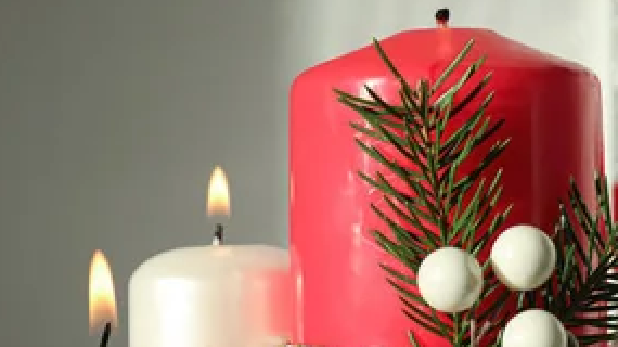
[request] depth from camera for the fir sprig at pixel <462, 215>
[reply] 545 mm
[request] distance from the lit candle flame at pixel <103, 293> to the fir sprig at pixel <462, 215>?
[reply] 91 mm
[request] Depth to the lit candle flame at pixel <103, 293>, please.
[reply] 583 mm
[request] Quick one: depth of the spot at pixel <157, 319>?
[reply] 601 mm
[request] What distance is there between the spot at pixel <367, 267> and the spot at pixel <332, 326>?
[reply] 17 mm
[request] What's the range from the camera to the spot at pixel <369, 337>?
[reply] 555 mm
